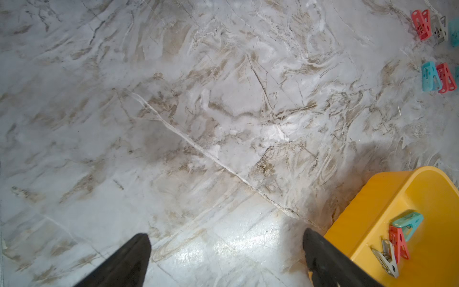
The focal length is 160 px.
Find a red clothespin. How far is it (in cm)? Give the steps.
Position in the image: (396, 233)
Opposite edges: (393, 226), (402, 257)
Size in the image = √((402 − 393)² + (257 − 226)²) = 32 px
Physical size ≈ 5.3 cm
Depth = focal length × physical size / size in the image = 160 × 5.3 / 32 = 26.5 cm
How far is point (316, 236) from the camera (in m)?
0.086
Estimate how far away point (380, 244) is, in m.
0.270
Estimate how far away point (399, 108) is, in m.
0.304
